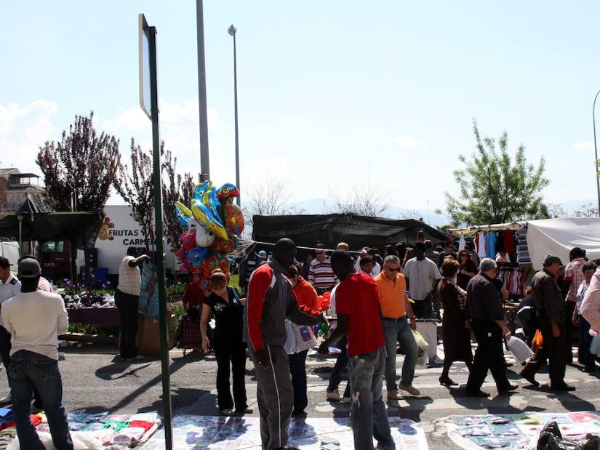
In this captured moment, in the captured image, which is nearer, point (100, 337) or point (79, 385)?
point (79, 385)

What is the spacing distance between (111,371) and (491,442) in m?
6.38

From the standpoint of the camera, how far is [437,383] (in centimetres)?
904

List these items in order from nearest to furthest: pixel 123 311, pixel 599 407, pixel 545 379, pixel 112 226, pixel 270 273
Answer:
pixel 270 273 → pixel 599 407 → pixel 545 379 → pixel 123 311 → pixel 112 226

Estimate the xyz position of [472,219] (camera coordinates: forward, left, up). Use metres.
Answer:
(31.86, -8.50, 0.25)

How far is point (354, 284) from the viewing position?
5.68 metres

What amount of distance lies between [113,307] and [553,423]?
9252 mm

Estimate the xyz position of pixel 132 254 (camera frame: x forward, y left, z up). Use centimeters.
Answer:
(1131, 287, -52)

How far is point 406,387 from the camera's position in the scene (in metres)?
8.22

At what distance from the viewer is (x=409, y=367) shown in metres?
8.19

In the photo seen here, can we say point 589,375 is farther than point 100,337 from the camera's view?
No

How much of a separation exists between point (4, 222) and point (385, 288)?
11078 millimetres

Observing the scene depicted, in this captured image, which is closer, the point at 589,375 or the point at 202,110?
the point at 589,375

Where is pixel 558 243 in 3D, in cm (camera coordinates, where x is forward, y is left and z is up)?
(1483, -596, -42)

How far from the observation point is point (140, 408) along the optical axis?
7952 mm

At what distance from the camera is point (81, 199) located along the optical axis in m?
31.8

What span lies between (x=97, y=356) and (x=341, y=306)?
752 centimetres

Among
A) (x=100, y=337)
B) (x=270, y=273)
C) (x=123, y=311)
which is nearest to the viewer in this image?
(x=270, y=273)

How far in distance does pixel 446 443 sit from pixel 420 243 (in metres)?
4.98

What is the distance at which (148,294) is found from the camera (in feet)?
35.4

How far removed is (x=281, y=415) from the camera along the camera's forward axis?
5.49 m

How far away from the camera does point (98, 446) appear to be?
6257mm

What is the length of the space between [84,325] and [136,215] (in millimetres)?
15401
